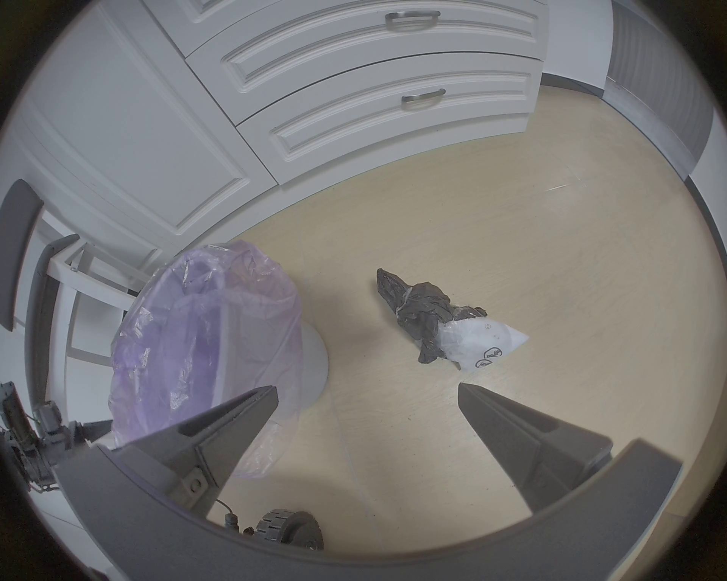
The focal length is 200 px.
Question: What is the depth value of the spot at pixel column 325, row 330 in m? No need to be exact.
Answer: 0.37

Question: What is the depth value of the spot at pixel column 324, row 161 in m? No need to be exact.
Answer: 0.42

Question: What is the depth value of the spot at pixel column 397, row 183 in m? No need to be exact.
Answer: 0.45

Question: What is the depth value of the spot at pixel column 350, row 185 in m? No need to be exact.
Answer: 0.49

